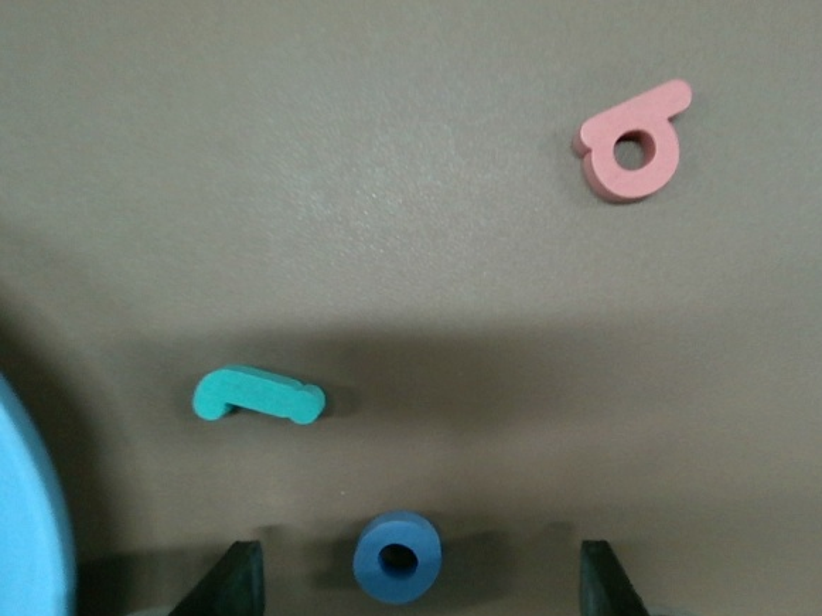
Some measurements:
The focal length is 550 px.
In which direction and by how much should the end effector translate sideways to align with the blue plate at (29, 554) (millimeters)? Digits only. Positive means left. 93
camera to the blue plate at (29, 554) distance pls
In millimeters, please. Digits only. 131
